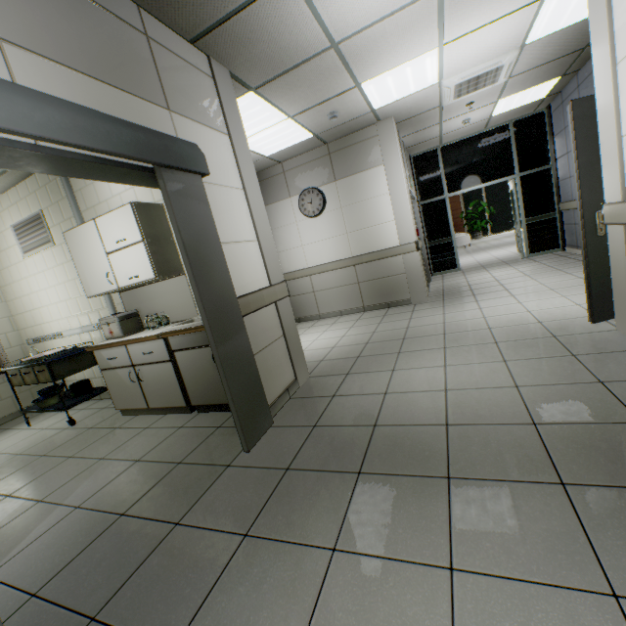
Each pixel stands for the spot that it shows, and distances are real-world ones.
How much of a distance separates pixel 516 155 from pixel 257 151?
6.31 metres

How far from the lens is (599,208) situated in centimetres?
287

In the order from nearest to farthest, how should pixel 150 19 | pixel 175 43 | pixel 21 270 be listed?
pixel 150 19
pixel 175 43
pixel 21 270

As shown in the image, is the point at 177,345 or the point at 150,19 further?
the point at 177,345

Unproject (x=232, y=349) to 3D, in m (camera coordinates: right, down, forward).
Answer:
(-0.62, 0.28, 2.42)

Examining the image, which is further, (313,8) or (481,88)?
(481,88)

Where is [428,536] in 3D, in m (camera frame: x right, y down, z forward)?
(0.51, 0.99, 1.39)

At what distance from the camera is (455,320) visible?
4355 millimetres

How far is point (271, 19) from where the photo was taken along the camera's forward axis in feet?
8.54

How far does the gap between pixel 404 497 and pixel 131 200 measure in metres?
4.04

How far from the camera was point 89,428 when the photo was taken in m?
3.76

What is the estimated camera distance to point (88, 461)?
2.94m

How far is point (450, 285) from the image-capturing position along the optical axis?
22.7 feet

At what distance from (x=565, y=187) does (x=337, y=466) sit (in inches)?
320

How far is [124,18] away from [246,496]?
3213 mm

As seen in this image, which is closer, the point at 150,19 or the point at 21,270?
the point at 150,19

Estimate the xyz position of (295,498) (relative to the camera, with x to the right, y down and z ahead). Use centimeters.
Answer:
(-10, 107, 181)

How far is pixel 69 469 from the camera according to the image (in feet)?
9.43

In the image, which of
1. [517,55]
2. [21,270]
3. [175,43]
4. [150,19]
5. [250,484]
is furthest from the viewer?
[21,270]

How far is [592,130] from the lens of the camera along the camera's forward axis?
2.76 metres

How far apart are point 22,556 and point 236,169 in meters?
3.23

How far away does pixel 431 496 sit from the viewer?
1594mm

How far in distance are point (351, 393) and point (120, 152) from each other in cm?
250
